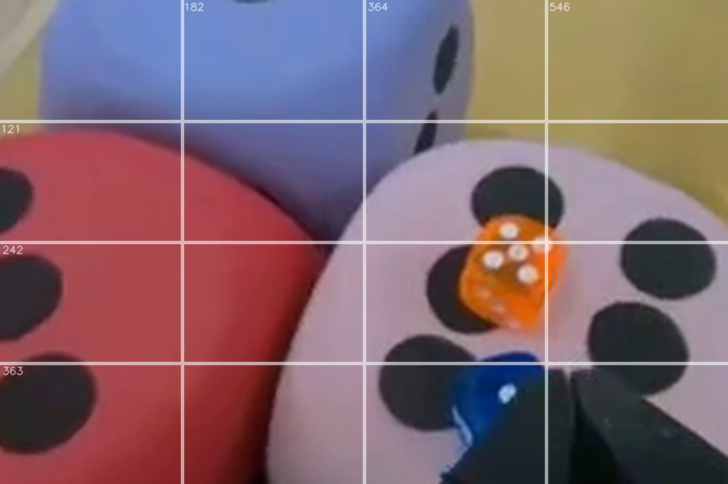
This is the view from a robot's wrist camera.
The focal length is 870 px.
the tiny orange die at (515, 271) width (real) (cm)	1.5
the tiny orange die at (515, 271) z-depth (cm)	13.7
